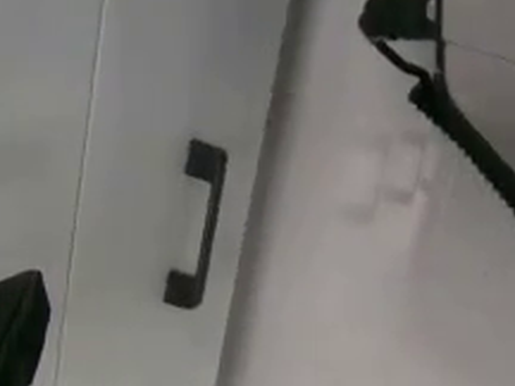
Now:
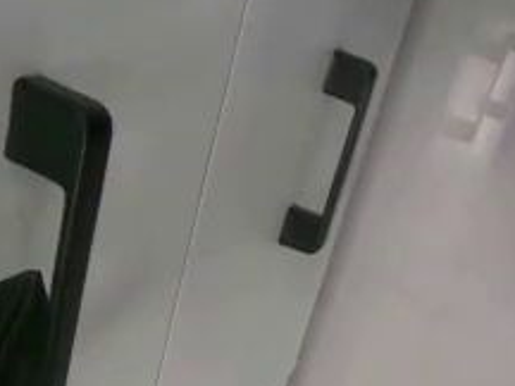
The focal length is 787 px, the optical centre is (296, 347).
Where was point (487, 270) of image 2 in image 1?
[387, 332]
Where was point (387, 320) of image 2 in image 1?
out of view
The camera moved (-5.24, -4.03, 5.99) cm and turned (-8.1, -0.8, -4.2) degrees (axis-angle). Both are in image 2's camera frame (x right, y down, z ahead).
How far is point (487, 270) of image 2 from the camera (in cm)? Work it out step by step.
Same point in image 1: (387, 332)
Lens distortion: small
Without the rotation = (387, 332) rotated by (8.1, 0.8, 4.2) degrees = (404, 227)
Disparity in x = 404 − 487 = -83 px
Pixels from centre = 404 − 296 = 108 px
Depth = (focal length × move right − pixels from centre × move ahead) ÷ disparity = (787 × (-5.24) − 108 × 5.99) ÷ (-83) = (-4123.88 − 646.92) ÷ (-83) = -4770.8 ÷ (-83) = 57.5 cm
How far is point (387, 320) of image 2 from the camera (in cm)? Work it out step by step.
Same point in image 1: out of view, so can't triangulate
Depth ≈ 61.7 cm
